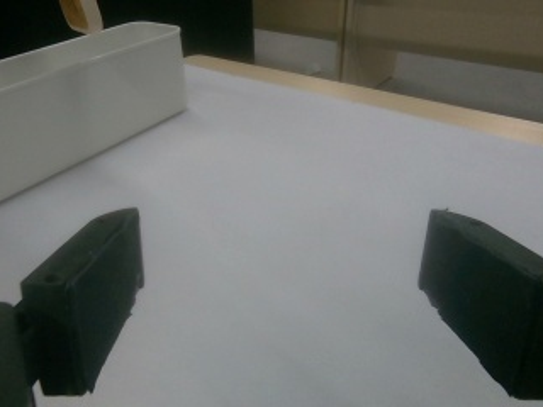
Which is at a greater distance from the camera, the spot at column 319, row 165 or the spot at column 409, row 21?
I think the spot at column 409, row 21.
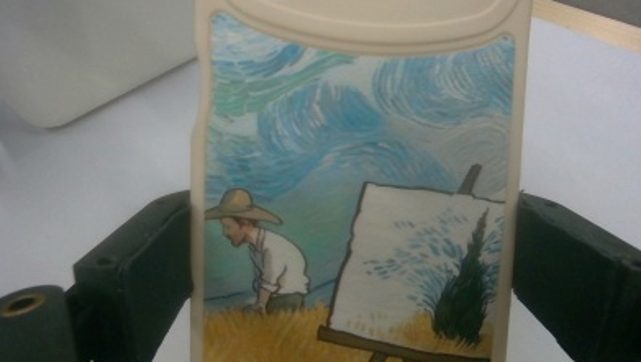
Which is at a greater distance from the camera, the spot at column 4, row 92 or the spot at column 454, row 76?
I think the spot at column 4, row 92.
